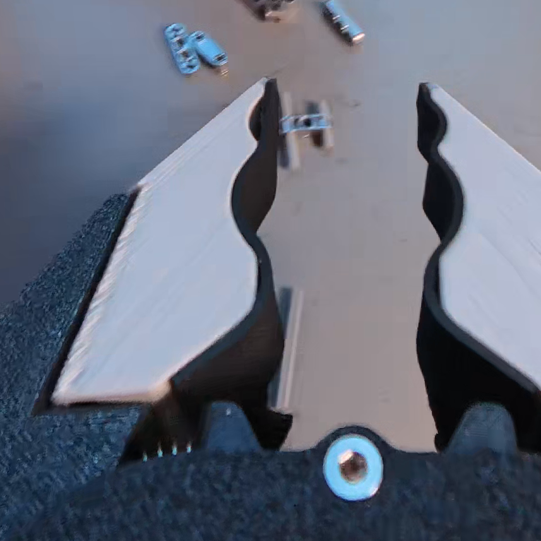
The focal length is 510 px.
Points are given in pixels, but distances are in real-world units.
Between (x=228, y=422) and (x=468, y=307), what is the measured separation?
3.5 centimetres

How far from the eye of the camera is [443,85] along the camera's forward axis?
22.8 centimetres

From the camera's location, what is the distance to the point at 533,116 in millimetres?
221

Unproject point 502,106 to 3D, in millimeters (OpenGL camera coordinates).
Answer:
(114, 79, -224)

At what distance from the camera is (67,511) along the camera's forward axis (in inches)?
2.35

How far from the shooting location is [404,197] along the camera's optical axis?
211 millimetres

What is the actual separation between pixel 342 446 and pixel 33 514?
0.032 m

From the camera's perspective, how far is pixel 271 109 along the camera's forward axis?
0.122m

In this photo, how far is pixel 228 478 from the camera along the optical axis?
0.059 meters

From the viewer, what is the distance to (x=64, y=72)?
23.2 centimetres

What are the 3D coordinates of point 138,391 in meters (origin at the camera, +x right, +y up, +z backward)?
(-0.015, -0.013, -0.072)

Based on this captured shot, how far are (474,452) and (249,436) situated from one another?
0.083 ft

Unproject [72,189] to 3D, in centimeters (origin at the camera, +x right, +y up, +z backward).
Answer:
(-7.6, 3.5, -21.5)

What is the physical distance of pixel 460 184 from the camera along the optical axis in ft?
0.300

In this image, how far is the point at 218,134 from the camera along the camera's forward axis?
0.111 metres
